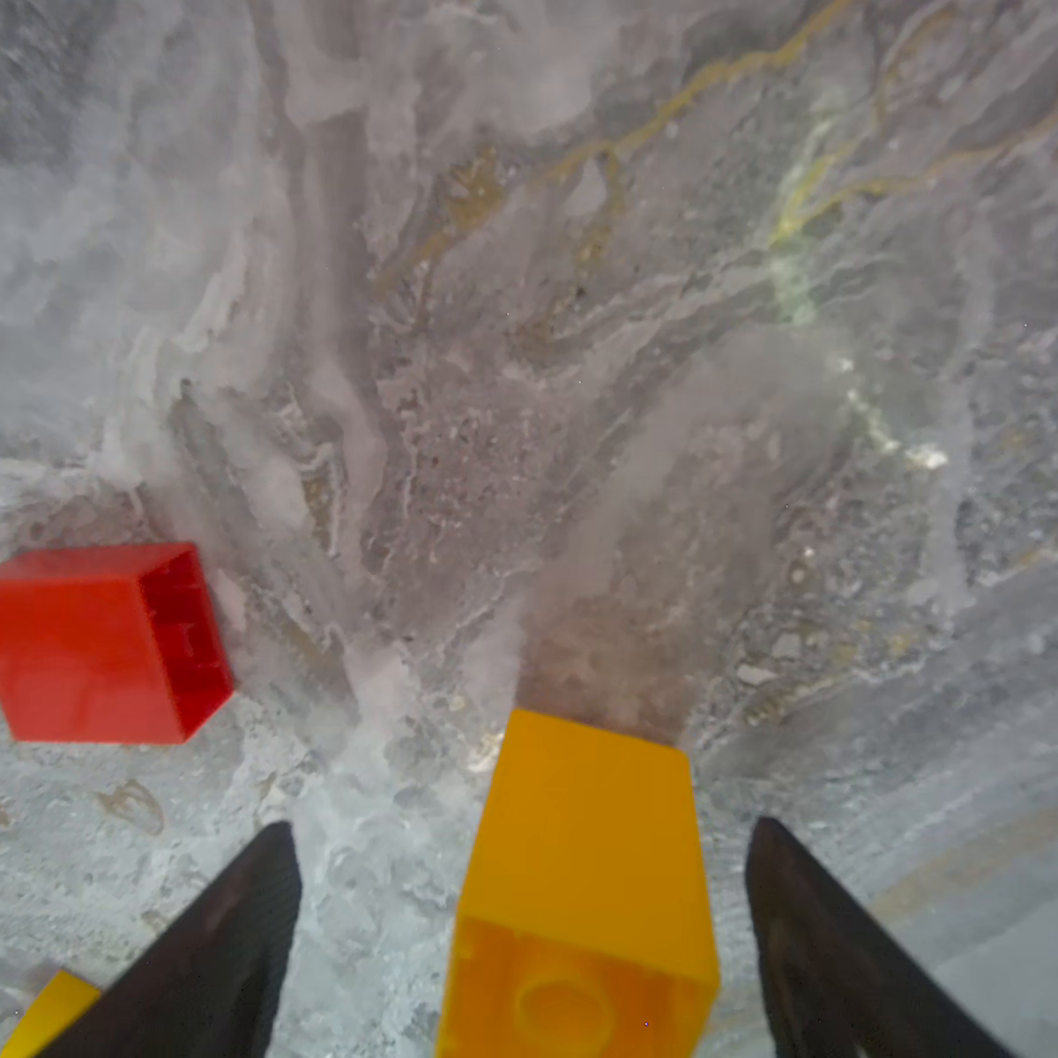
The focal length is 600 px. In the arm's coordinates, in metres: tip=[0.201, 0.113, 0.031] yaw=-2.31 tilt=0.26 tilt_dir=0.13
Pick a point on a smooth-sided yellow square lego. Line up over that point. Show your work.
Smooth-sided yellow square lego: pixel (581, 871)
Spot straight below the gripper: (510, 855)
Gap right in the image ≈ 0.011 m
Gap up in the image ≈ 0.010 m, ignoring height (the point only appears below the landing spot because of the viewpoint)
Image right, in the arm's axes = (cos(yaw), sin(yaw)) = (cos(-2.31), sin(-2.31)) = (-0.674, -0.739)
Image up, in the arm's axes = (-sin(yaw), cos(yaw)) = (0.739, -0.674)
Move = gap right × image right + gap up × image up = 0.011 × (-0.674, -0.739) + 0.010 × (0.739, -0.674) = (0.000, -0.015) m
New position = tip + move = (0.201, 0.113) + (0.000, -0.015) = (0.201, 0.098) m
Distance to move = √(0.000² + (-0.015)²) = 0.015 m
Lined up before moving (within 0.02 m)? 0.015 < 0.02, so yes
